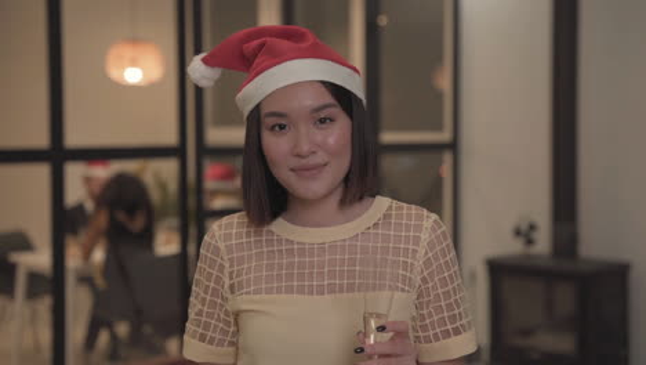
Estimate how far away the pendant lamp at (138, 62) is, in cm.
333.8
